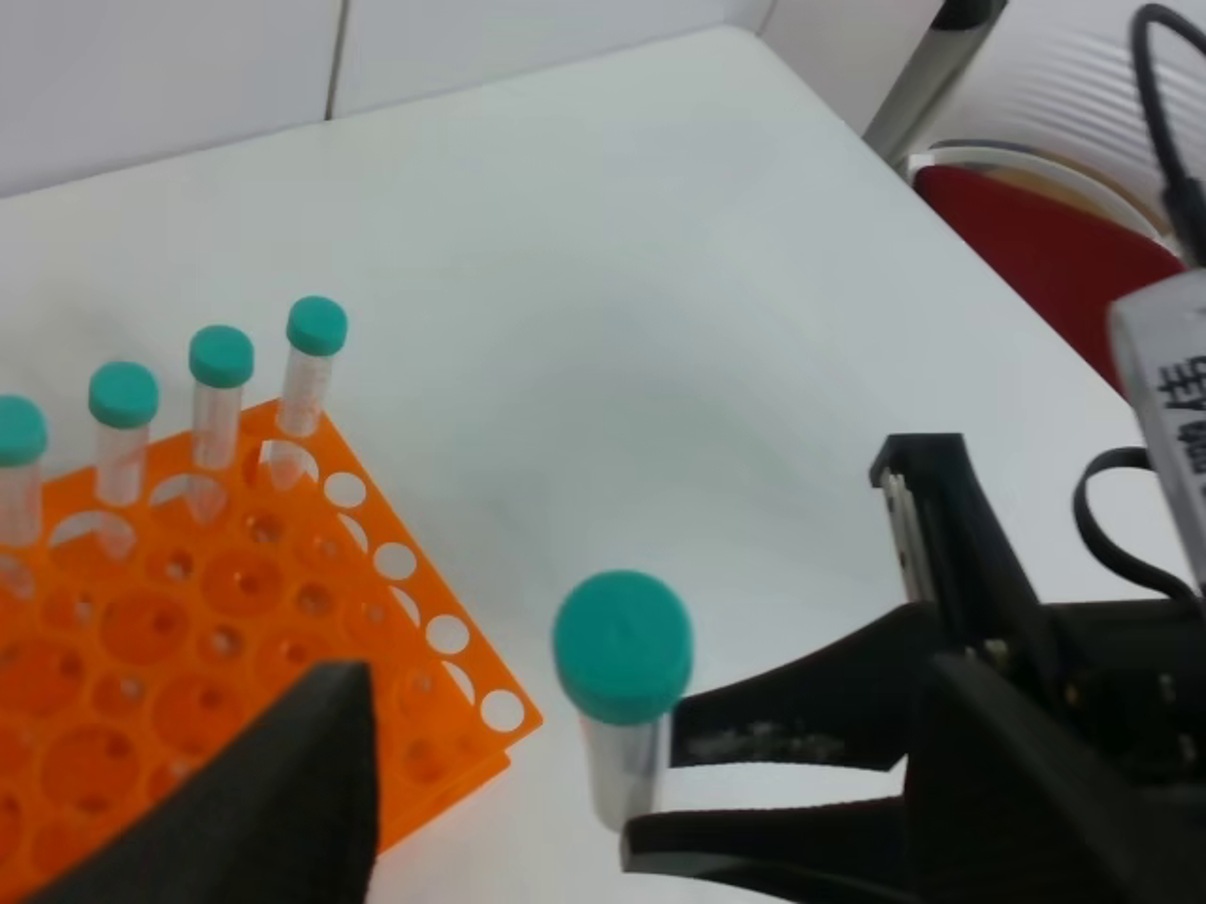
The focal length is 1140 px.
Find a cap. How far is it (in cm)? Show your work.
Position in the image: (315, 330)
Edges: (316, 296), (316, 355)
Size in pixels = 355 − 296 = 59 px
True size ≈ 2.1 cm
Distance from the camera = focal length × true size / size in pixels = 1140 × 2.1 / 59 = 40.6 cm
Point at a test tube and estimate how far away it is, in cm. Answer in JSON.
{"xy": [622, 631], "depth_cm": 15.9}
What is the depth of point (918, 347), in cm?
71.0
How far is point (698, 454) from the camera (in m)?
0.589
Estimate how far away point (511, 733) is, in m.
0.415
